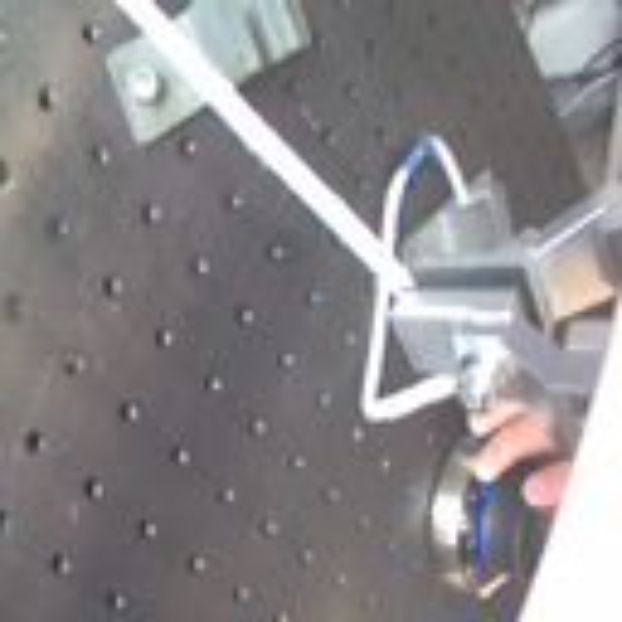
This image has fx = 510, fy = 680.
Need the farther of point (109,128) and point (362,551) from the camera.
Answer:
point (362,551)
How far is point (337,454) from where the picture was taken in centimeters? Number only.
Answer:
23.8
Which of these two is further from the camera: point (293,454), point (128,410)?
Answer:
point (293,454)
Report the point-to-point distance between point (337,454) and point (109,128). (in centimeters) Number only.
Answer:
14.8
